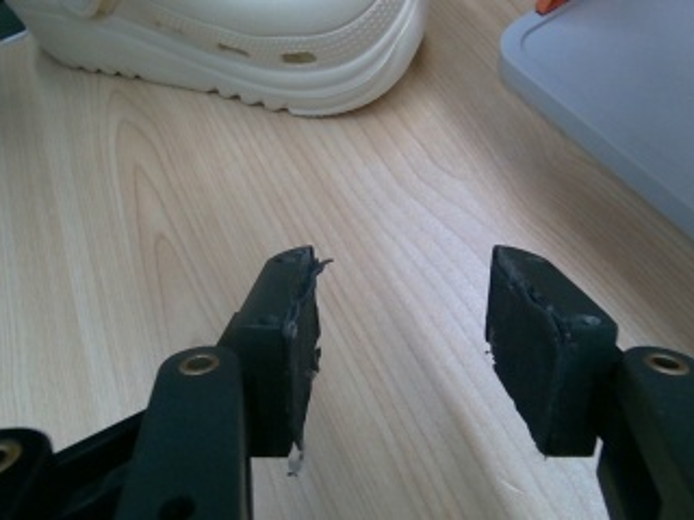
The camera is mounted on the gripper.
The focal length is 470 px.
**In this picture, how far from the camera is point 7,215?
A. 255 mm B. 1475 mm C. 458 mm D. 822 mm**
A. 255 mm

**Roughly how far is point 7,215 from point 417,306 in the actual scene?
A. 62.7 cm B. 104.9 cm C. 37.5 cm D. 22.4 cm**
D. 22.4 cm

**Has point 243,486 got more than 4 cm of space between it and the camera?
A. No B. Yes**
B. Yes

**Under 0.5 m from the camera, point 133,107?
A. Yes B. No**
A. Yes

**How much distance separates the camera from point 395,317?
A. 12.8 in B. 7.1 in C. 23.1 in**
B. 7.1 in

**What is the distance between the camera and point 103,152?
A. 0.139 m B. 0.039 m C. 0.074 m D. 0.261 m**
D. 0.261 m

